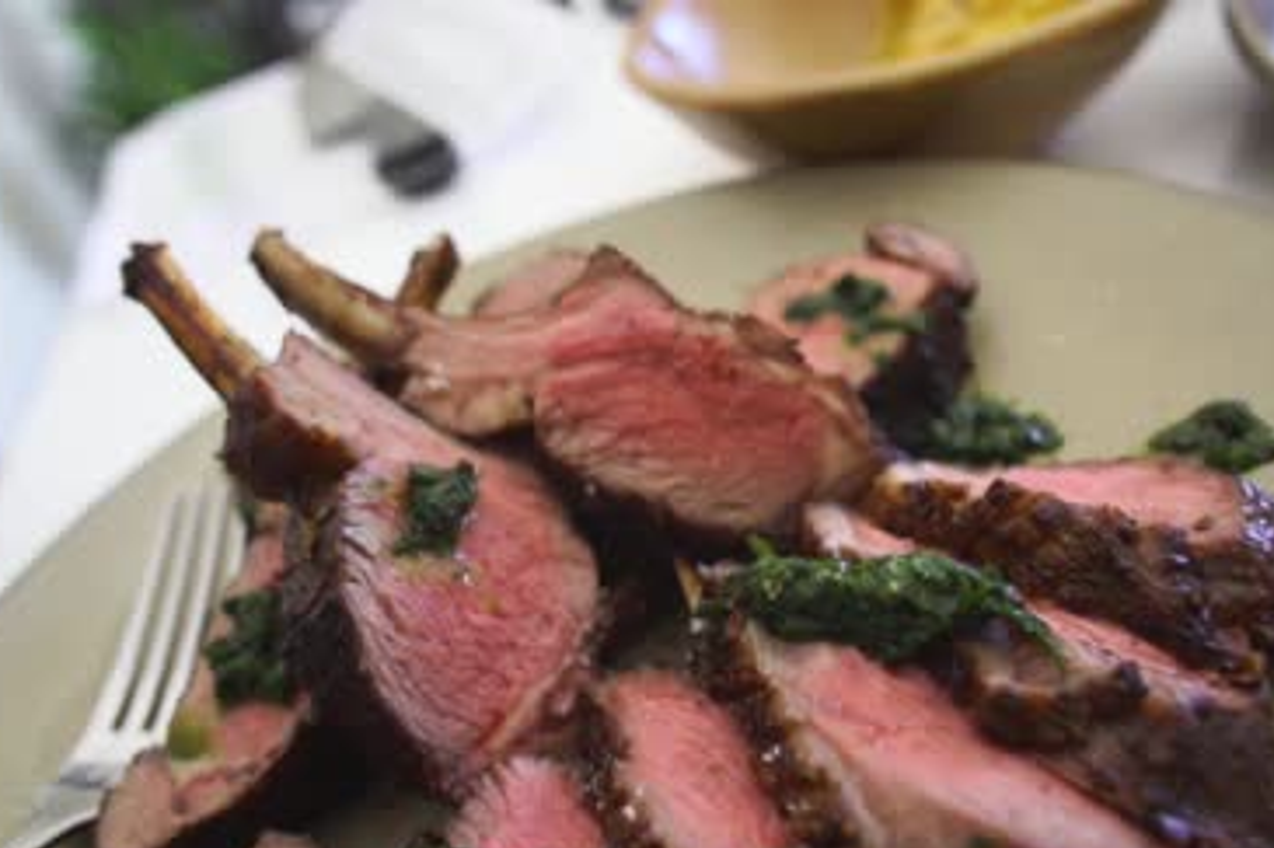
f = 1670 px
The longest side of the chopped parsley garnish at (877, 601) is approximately 49 millimetres.
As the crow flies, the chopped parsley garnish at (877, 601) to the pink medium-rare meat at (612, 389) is 74 millimetres.
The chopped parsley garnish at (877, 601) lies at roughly 244 millimetres from the camera.
